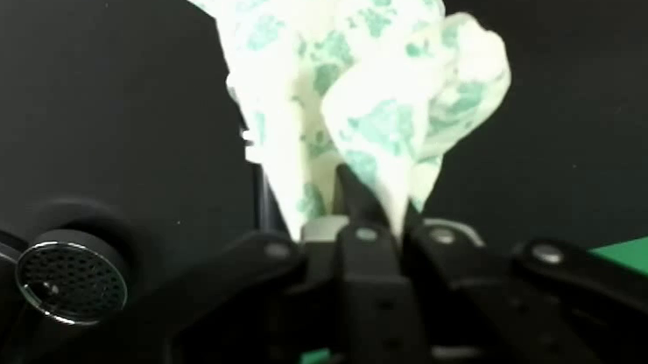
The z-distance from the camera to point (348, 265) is 11.8 cm.
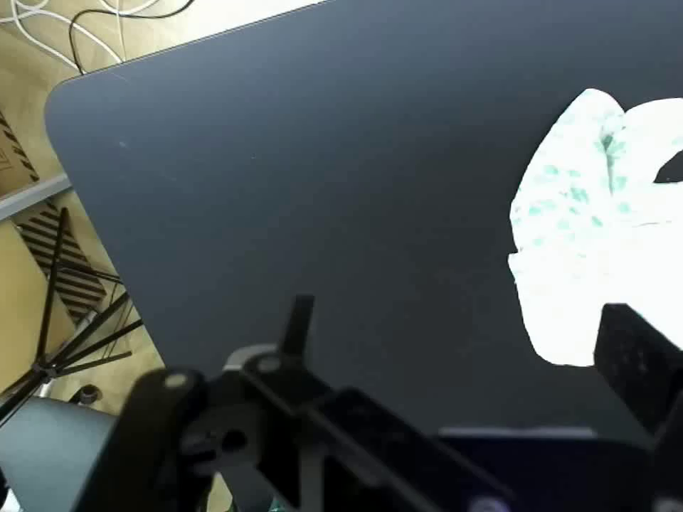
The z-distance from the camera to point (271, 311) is 60.5 cm.
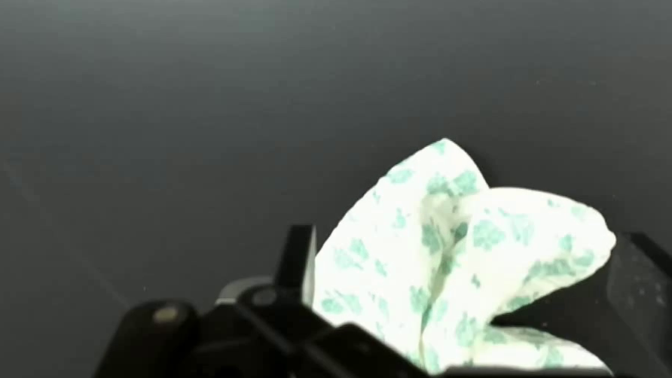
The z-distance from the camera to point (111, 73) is 32.3 cm.
